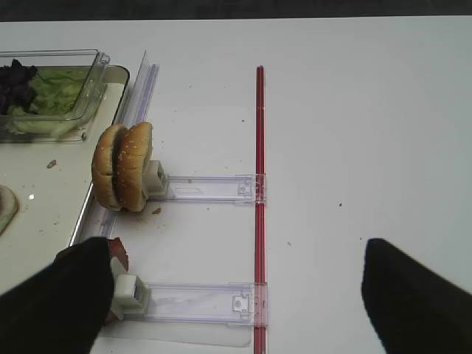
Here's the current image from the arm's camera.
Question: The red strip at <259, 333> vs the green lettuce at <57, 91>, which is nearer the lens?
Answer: the red strip

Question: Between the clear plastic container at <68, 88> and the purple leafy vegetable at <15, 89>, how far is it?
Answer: 6.3 cm

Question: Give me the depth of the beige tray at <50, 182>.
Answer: 42.9 cm

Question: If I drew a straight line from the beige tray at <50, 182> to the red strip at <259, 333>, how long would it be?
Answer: 29.4 cm

